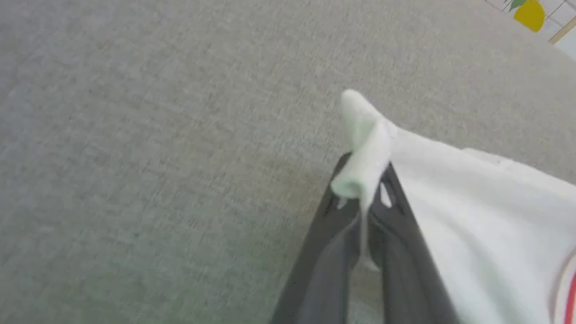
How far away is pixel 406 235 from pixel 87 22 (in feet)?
0.504

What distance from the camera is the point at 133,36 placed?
0.519 ft

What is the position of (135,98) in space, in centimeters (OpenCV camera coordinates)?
(-5.8, -2.5, 14.5)

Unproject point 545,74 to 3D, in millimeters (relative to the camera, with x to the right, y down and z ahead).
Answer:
(226, -77, 269)

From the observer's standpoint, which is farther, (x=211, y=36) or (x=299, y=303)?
(x=211, y=36)

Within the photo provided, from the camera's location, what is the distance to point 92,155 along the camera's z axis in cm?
13.1

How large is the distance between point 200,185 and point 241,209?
0.69 inches

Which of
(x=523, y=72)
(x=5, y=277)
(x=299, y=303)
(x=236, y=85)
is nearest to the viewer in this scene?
(x=299, y=303)

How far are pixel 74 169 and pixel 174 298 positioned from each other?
2.11 inches

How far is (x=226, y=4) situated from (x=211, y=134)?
0.261 feet

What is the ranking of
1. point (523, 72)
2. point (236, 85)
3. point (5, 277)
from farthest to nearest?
point (523, 72) > point (236, 85) > point (5, 277)

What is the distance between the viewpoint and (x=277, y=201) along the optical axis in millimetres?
143

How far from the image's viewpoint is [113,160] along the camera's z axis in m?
0.132

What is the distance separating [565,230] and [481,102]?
10.9 cm

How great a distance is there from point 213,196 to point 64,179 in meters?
0.047

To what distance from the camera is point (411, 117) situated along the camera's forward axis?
184 millimetres

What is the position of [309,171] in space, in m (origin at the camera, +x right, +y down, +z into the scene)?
(0.010, 0.004, 0.152)

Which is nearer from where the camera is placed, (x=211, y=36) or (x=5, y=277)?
(x=5, y=277)

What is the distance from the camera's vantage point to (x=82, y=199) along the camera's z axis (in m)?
0.124

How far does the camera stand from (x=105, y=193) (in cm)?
12.7

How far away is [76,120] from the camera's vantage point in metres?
0.134

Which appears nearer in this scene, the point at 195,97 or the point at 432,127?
the point at 195,97

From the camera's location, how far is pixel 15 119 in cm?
12.9
